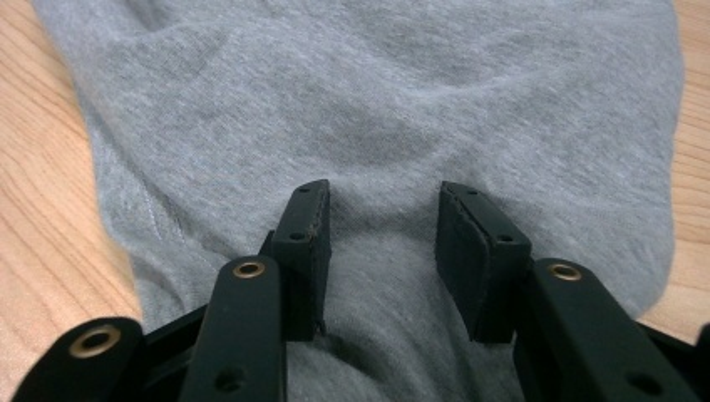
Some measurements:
> how about pixel (417, 113), is it farther than 30 cm from the camera
Reply YES or NO.
NO
> Estimate depth: pixel (200, 176). In centimeters, please.
10.4 cm from the camera.
> Camera distance of pixel (158, 367), in centimeters?
Pixel (158, 367) sits about 6.0 cm away.
